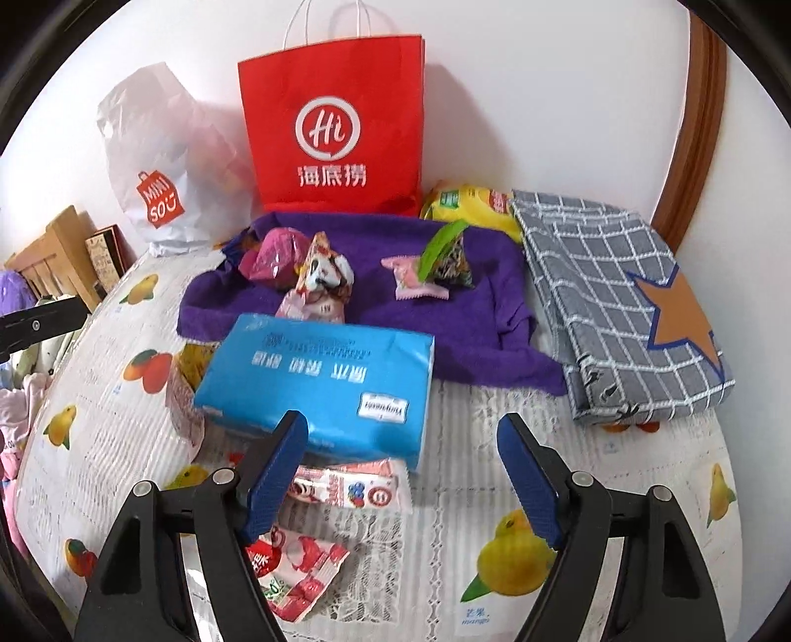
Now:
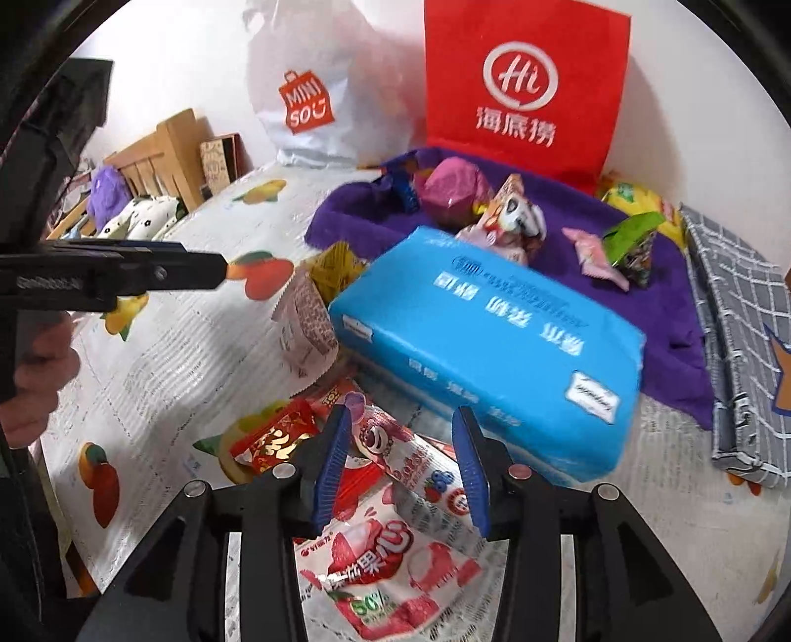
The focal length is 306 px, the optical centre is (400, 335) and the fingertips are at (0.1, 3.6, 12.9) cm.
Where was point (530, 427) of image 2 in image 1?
[339, 443]
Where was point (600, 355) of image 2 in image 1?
[385, 373]
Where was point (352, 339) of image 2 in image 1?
[210, 417]
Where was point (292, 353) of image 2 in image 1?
[182, 430]
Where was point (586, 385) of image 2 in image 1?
[373, 401]
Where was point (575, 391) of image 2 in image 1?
[365, 409]
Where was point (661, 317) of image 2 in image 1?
[487, 311]
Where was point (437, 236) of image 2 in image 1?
[252, 320]
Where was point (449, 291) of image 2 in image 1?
[262, 365]
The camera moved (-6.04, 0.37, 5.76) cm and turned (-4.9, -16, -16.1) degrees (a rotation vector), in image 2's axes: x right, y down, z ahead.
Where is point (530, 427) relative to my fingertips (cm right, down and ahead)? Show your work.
Same point in image 1: (339, 443)
Lens distortion: too large to triangulate
Depth by eye ≈ 11.1 cm
Right of the camera ≈ 5.2 cm
Down from the camera ≈ 3.7 cm
From the fingertips = (right, down, depth) - fingertips = (5.2, 3.7, 11.1) - (0.1, 3.6, 12.9) = (5.1, 0.1, -1.8) cm
Between the fingers? no
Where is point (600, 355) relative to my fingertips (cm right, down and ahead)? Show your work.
Same point in image 1: (385, 373)
Lens distortion: too large to triangulate
Depth by eye ≈ 11.9 cm
Right of the camera ≈ 9.2 cm
Down from the camera ≈ 0.9 cm
From the fingertips = (right, down, depth) - fingertips = (9.2, 0.9, 11.9) - (0.1, 3.6, 12.9) = (9.1, -2.7, -1.0) cm
Between the fingers? no
